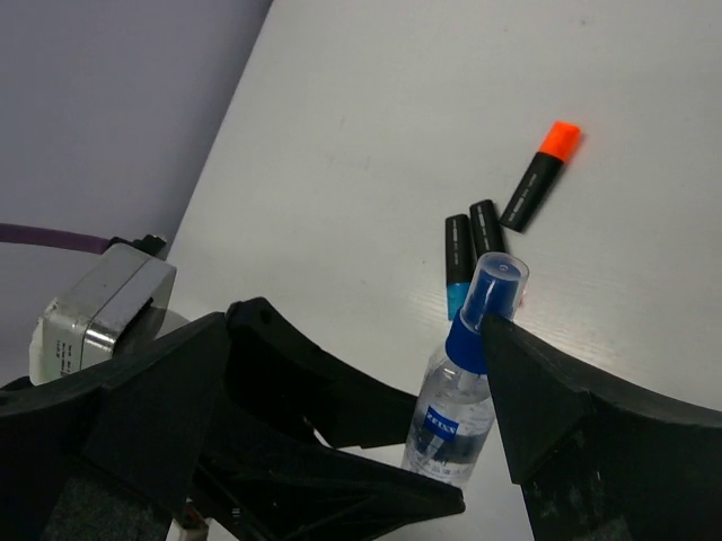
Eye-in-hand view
How far does the camera sit from the blue cap at (x=490, y=299) (m)?
0.155
How far does the camera sit from the spot at (x=333, y=99) (m)?
0.614
How far does the camera sit from the spot at (x=32, y=295) (m)?
0.670
How far does the camera sit from the spot at (x=107, y=133) (m)?
0.696
How far does the camera sit from the spot at (x=526, y=379) (m)?
0.107
How far does the camera sit from the spot at (x=151, y=485) (m)?
0.098
Give me the depth of the spot at (x=174, y=486). [m]
0.109
